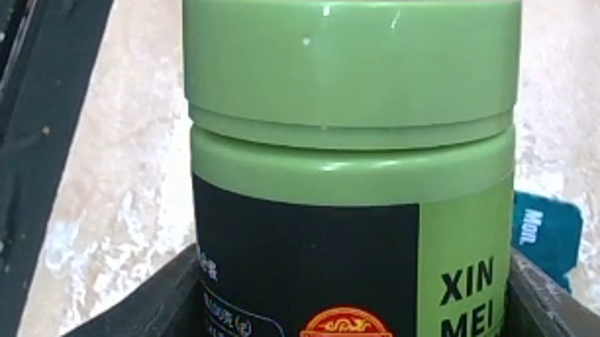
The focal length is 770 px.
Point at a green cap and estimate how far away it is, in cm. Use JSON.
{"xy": [291, 65], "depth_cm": 9.4}
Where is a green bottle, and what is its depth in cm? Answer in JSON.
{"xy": [351, 108], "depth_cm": 9.4}
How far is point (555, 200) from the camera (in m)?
0.305
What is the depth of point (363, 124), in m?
0.095
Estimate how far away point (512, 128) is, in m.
0.110
